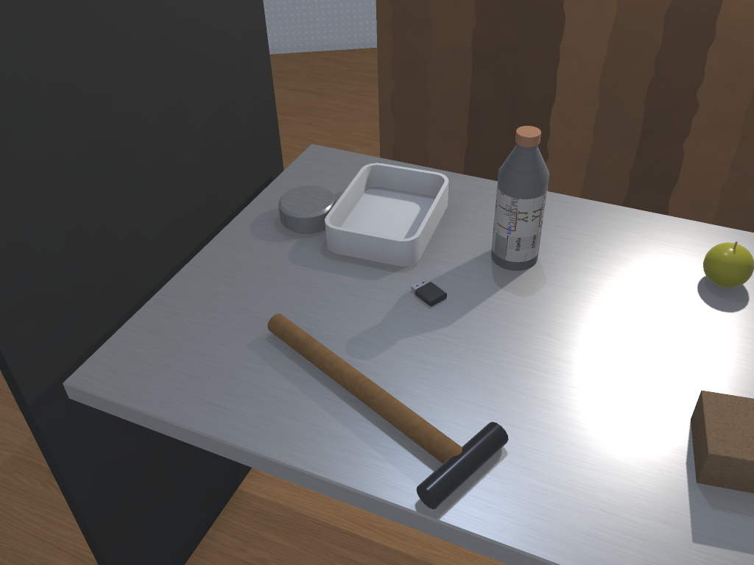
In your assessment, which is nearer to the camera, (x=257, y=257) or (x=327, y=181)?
(x=257, y=257)

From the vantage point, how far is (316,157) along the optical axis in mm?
1245

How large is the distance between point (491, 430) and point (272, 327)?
0.975ft

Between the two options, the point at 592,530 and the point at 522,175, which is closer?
the point at 592,530

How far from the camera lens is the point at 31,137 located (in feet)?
2.678

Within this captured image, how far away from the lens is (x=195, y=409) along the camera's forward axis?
817 mm

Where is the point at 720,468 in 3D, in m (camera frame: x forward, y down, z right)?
(0.704, 0.178, 0.329)

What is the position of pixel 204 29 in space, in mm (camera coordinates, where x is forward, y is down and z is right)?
(1049, -362, -247)

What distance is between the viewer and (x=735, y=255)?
921 mm

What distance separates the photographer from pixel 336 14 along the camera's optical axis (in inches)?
126.09

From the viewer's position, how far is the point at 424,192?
113.9 centimetres

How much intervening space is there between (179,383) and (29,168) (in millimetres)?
294

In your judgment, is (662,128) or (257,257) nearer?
(257,257)

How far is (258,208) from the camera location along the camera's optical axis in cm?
112.9

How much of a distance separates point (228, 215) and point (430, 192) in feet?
1.129

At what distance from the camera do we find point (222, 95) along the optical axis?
44.37 inches

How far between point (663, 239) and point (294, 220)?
0.525 metres
